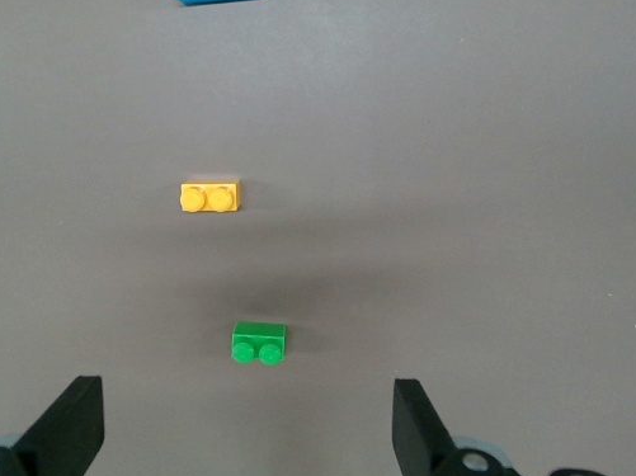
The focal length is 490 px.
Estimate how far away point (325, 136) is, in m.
0.576
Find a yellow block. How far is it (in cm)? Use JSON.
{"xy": [199, 196], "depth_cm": 54.8}
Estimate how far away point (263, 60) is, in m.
0.562
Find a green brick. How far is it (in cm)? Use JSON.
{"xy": [262, 342], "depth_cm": 58.3}
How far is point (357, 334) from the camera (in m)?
0.620
